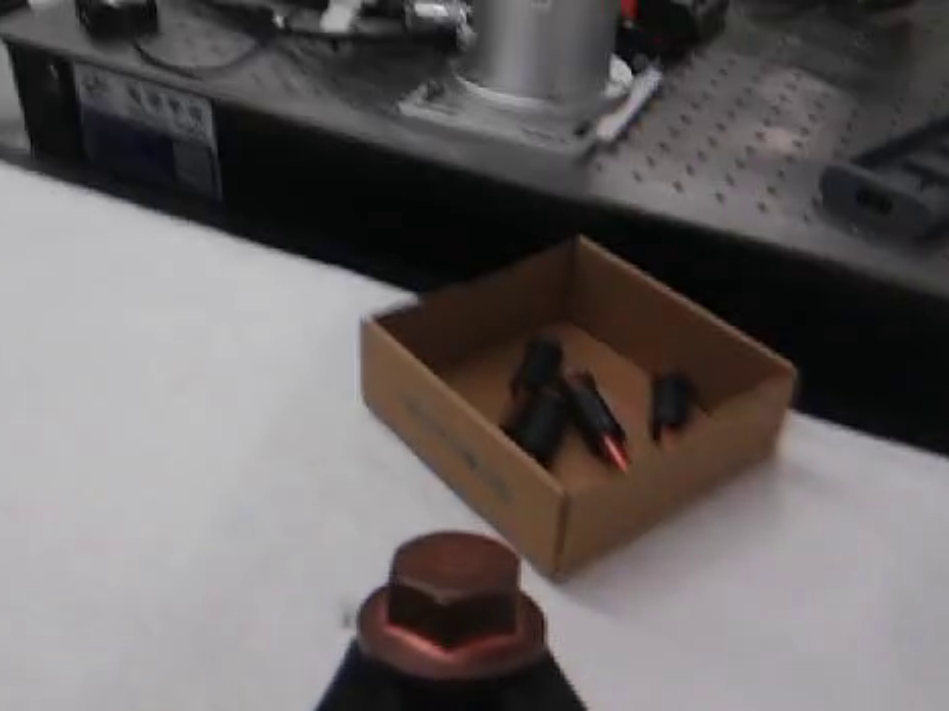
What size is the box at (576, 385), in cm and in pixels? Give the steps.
Physical size ≈ 15.7 cm
Endpoints: (469, 283), (694, 496)
Size in the image = √((694 - 469)² + (496 - 283)²) = 310 px
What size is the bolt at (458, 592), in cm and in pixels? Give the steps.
Physical size ≈ 1.4 cm
Endpoints: (387, 592), (518, 592)
Size in the image = 518 - 387 = 131 px
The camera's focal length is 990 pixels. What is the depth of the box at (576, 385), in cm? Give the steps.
Distance from the camera = focal length · physical size / size in the image = 990 · 15.7 / 310 = 50.1 cm
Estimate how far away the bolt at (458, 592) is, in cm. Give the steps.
Distance from the camera = focal length · physical size / size in the image = 990 · 1.4 / 131 = 10.6 cm
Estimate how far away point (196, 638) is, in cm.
39.2
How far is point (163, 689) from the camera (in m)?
0.373
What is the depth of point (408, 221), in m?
0.629
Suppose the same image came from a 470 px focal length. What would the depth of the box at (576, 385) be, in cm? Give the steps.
Distance from the camera = focal length · physical size / size in the image = 470 · 15.7 / 310 = 23.8 cm
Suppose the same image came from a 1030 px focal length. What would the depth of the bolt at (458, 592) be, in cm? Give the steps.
Distance from the camera = focal length · physical size / size in the image = 1030 · 1.4 / 131 = 11.0 cm
